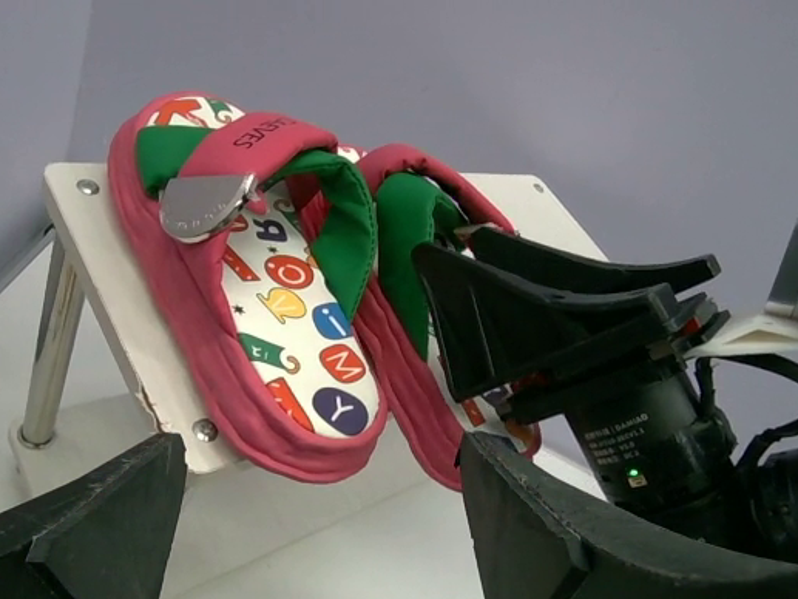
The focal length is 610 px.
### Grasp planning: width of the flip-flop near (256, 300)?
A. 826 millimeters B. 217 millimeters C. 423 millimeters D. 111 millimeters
D

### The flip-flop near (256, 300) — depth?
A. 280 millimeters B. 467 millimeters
A

